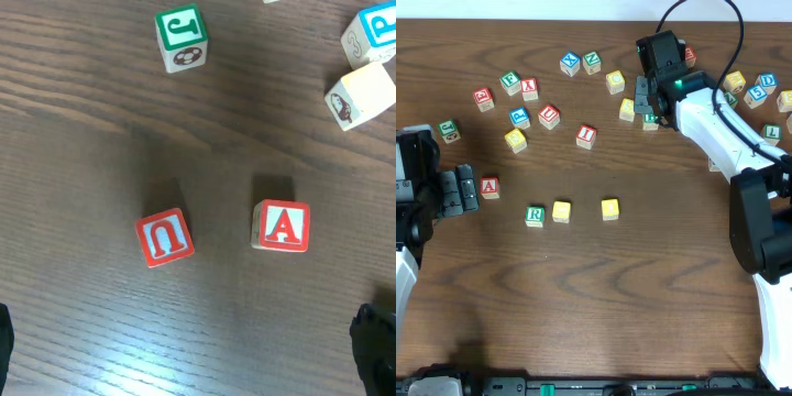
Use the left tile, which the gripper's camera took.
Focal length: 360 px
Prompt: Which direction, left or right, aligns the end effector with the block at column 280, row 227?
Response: right

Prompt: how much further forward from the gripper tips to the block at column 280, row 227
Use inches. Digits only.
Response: 4.7

